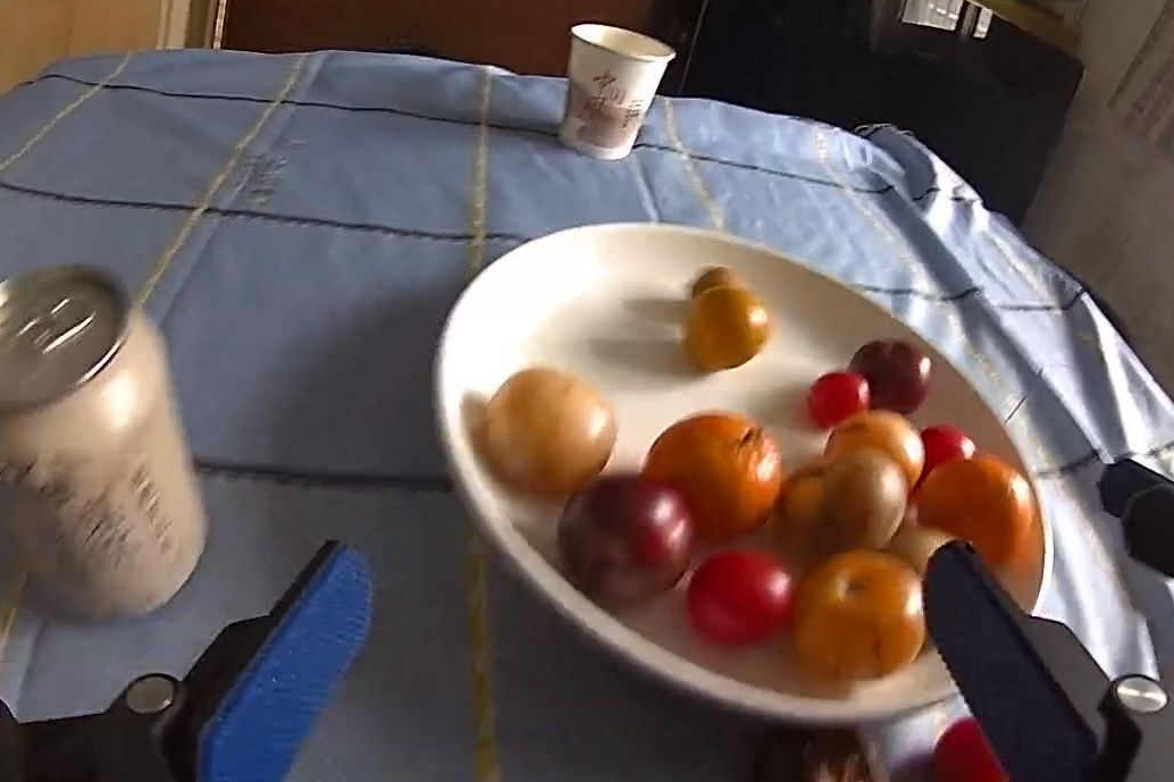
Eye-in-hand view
Prompt: Judging by the image, how wide do you think the brownish round fruit at (551, 426) is?
Options: 4.3 centimeters | 11.1 centimeters | 2.7 centimeters | 6.9 centimeters
Response: 4.3 centimeters

Prompt: Which one's further back, the white bowl or the paper cup?
Options: the paper cup | the white bowl
Response: the paper cup

Prompt: Which has the larger depth value, the tomato at (740, 595) or the drink can at (59, 370)?
Options: the tomato | the drink can
Response: the tomato

Prompt: Estimate the distance between the camera and the brownish round fruit at (551, 426).
Options: 46.3 centimeters | 22.0 centimeters | 205.0 centimeters | 97.4 centimeters
Response: 22.0 centimeters

